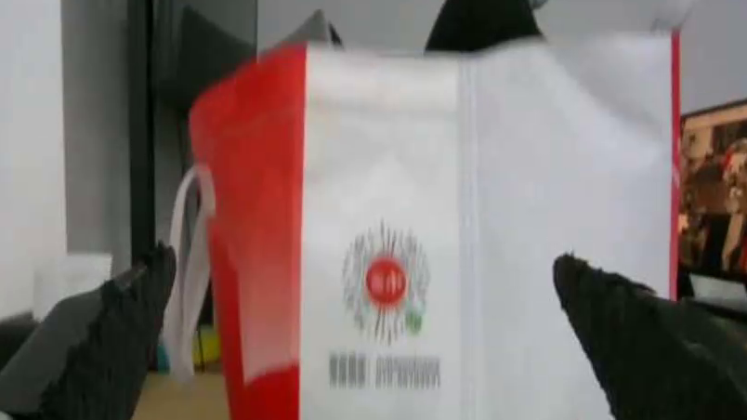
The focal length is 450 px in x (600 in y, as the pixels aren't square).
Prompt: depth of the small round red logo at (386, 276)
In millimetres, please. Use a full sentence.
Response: The z-distance from the camera to the small round red logo at (386, 276) is 229 millimetres.

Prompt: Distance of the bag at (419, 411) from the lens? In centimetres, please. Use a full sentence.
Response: The bag at (419, 411) sits 22.7 centimetres from the camera.

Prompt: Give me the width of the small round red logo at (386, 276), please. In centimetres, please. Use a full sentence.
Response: The small round red logo at (386, 276) measures 2.1 centimetres across.

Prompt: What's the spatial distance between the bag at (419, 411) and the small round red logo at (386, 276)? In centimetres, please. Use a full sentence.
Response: As the crow flies, the bag at (419, 411) to the small round red logo at (386, 276) is 5.4 centimetres.

